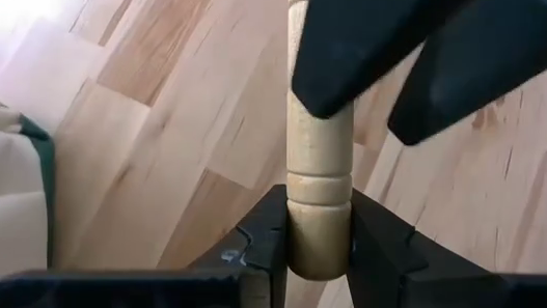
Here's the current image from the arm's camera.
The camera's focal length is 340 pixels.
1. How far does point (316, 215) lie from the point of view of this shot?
0.081 metres.
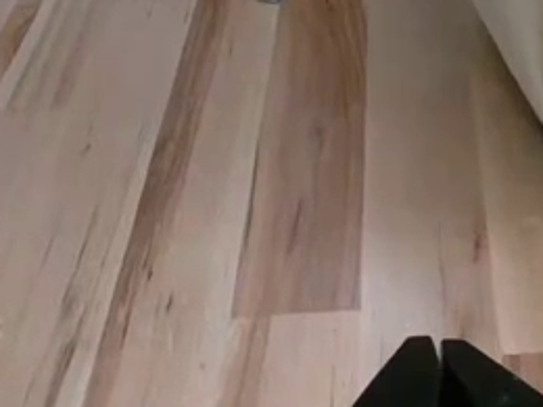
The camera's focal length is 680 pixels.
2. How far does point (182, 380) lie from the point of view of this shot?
0.218 metres.
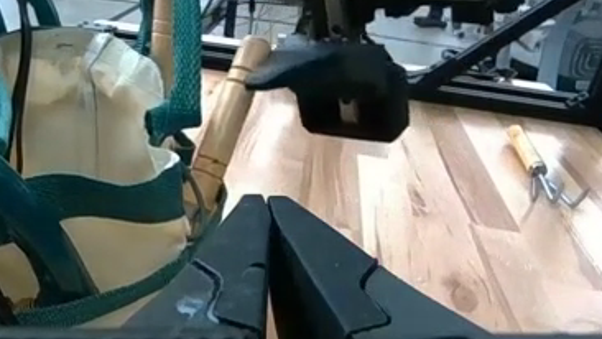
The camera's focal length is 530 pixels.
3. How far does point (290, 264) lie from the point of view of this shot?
0.085 metres.
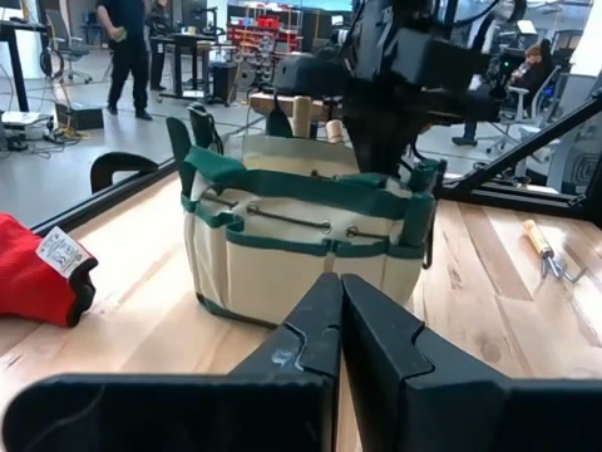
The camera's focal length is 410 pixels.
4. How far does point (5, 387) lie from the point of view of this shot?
0.281 metres.
